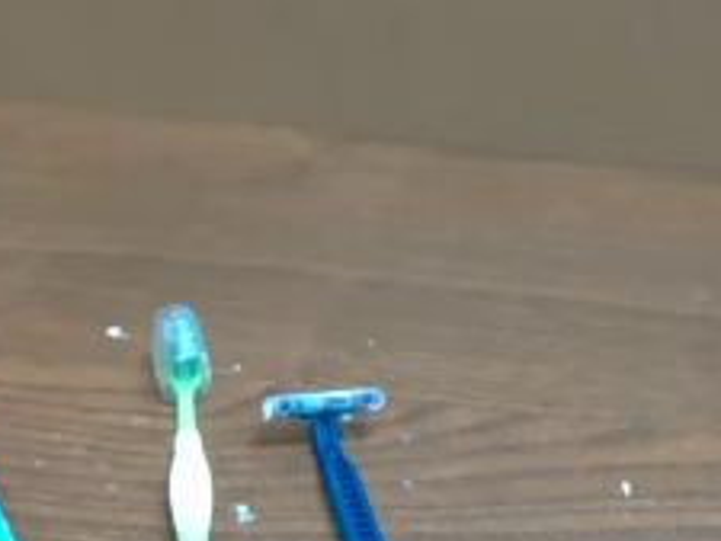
Which is at a greater distance from the camera, pixel x=200, y=411 or pixel x=604, y=142?
Pixel x=604, y=142

Pixel x=472, y=289 to pixel x=81, y=532, how far? No need to be exact.
Around 0.22 m

Distance of pixel x=120, y=110 from the lens? No need to be exact.
Around 0.62 m

What depth would a depth sensor at the camera report for pixel x=418, y=107? No need to be exact.
Around 0.61 m

